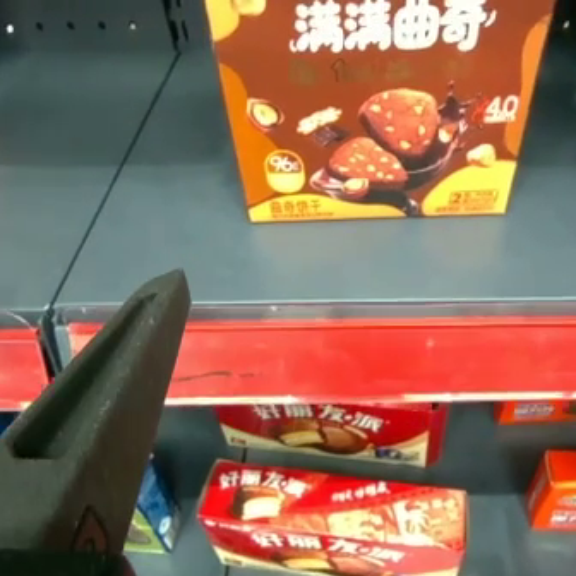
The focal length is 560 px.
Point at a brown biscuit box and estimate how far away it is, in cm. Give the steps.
Location: (379, 86)
Edge pixels: (227, 111), (528, 111)
Apparent size = 528 - 227 = 301 px
True size ≈ 12.8 cm
Distance from the camera = focal length * true size / apparent size = 560 * 12.8 / 301 = 23.8 cm
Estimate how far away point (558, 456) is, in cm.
54.6
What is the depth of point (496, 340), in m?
0.247
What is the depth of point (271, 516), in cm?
49.3
